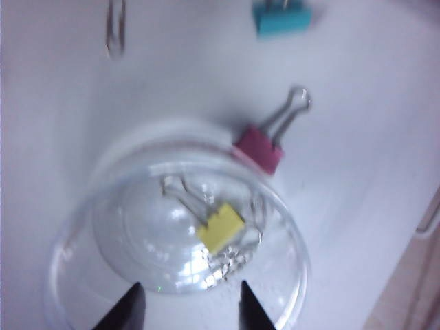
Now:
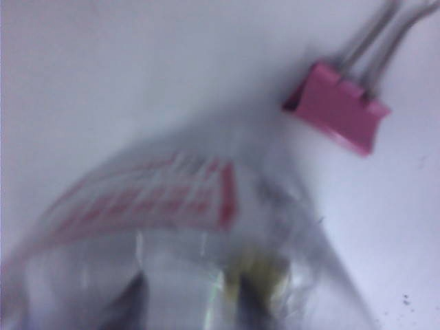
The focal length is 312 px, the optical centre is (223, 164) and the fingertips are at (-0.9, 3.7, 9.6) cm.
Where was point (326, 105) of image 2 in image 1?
[253, 147]
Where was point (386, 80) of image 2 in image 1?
[284, 139]
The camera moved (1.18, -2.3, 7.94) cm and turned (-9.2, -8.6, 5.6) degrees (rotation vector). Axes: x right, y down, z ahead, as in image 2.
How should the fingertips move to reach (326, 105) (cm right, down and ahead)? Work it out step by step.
Match in image 1: (253, 147)
Lens distortion: small
With the camera's turn undone = (253, 147) rotated by (9.2, 8.6, -5.6) degrees = (298, 89)
Parallax in x = 298 - 326 = -28 px
Pixels from centre = 298 - 223 = 75 px
Depth = (focal length × move right - pixels from centre × move ahead) / parallax = (312 × 1.18 - 75 × 7.94) / (-28) = (368.16 - 595.5) / (-28) = -227.34 / (-28) = 8.1 cm
Right of the camera = (x - centre x) × depth / focal length = (326 - 223) × 8.1 / 312 = 2.7 cm
Down from the camera = (y - centre y) × depth / focal length = (105 - 164) × 8.1 / 312 = -1.5 cm
From the fingertips = (right, down, depth) - fingertips = (2.7, -1.5, 8.1) - (-0.9, 3.7, 9.6) = (3.6, -5.2, -1.5) cm
Between the fingers? no
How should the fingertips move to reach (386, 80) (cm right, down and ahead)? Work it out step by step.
Match in image 1: (284, 139)
Lens distortion: small
With the camera's turn undone = (284, 139) rotated by (9.2, 8.6, -5.6) degrees = (331, 77)
Parallax in x = 331 - 386 = -55 px
Pixels from centre = 331 - 223 = 108 px
Depth = (focal length × move right - pixels from centre × move ahead) / parallax = (312 × 1.18 - 108 × 7.94) / (-55) = (368.16 - 857.52) / (-55) = -489.36 / (-55) = 8.9 cm
Right of the camera = (x - centre x) × depth / focal length = (386 - 223) × 8.9 / 312 = 4.6 cm
Down from the camera = (y - centre y) × depth / focal length = (80 - 164) × 8.9 / 312 = -2.4 cm
From the fingertips = (right, down, depth) - fingertips = (4.6, -2.4, 8.9) - (-0.9, 3.7, 9.6) = (5.5, -6.1, -0.7) cm
Between the fingers? no
